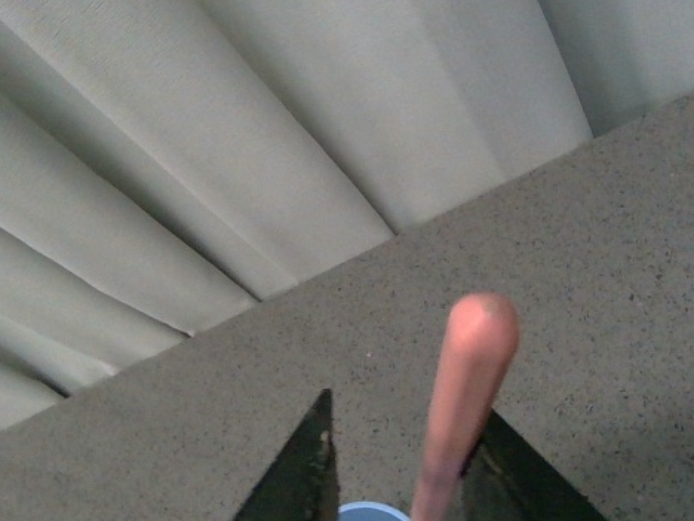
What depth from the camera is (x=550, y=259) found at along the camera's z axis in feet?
1.285

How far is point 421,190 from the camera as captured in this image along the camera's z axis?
1.530ft

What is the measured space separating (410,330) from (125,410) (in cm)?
30.3

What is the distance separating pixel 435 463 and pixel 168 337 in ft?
1.660

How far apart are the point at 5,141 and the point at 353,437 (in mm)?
303

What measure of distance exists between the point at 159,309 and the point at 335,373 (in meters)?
0.178

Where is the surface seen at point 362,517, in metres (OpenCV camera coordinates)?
(0.007, 0.113, 0.257)

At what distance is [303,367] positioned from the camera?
0.459 m

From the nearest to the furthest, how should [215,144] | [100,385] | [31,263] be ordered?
1. [215,144]
2. [31,263]
3. [100,385]

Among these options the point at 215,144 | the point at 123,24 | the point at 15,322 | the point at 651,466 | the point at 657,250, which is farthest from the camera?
the point at 15,322

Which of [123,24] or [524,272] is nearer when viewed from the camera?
[123,24]

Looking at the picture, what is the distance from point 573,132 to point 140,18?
11.79 inches

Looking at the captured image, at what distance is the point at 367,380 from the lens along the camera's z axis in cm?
41.9

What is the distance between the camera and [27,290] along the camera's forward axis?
487 mm

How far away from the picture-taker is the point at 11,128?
0.385 meters

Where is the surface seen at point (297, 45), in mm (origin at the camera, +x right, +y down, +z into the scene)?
(-32, -138, 382)

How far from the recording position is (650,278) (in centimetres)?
34.6

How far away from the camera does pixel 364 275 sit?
0.479m

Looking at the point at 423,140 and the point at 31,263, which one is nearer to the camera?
the point at 423,140

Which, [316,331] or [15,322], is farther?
[15,322]

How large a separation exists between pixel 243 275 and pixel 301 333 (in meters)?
0.082

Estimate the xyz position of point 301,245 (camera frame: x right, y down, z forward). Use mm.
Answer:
(-37, -12, 481)

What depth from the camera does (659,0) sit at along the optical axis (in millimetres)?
369
